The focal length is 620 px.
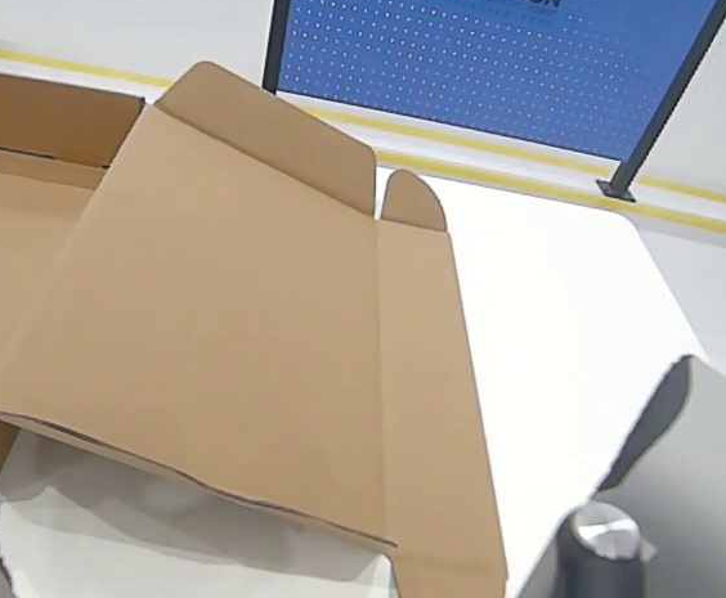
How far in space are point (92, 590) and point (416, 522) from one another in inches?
6.47

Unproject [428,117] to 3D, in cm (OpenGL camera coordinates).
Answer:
(25.3, 71.2, -258.0)

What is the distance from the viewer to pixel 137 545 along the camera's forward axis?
273mm

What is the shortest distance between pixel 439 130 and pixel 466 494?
2441mm

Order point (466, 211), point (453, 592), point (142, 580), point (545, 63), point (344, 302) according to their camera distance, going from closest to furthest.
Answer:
point (142, 580) < point (453, 592) < point (344, 302) < point (466, 211) < point (545, 63)

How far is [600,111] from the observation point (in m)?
2.56

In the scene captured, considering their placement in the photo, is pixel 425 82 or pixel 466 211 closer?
pixel 466 211

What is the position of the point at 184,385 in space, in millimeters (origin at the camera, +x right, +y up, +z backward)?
(-88, -43, -298)

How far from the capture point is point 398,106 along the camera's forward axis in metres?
2.55

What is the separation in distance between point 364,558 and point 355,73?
7.767 ft

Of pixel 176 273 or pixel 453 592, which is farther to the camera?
pixel 176 273

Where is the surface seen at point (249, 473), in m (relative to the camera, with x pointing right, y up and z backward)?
(-0.053, -0.083, -0.281)

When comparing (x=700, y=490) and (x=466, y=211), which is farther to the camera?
(x=466, y=211)

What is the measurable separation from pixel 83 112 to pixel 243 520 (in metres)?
0.35

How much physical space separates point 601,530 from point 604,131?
2775 mm

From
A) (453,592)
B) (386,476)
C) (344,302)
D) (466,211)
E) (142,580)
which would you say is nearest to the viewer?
(142,580)

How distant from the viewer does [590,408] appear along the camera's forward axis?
432mm

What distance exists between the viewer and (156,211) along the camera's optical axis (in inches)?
14.99

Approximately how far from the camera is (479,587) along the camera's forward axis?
0.30 metres

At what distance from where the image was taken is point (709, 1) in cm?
231.1

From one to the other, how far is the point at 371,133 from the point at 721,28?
1253mm

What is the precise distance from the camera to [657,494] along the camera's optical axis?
8.6cm

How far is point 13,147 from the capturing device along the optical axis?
48.3cm
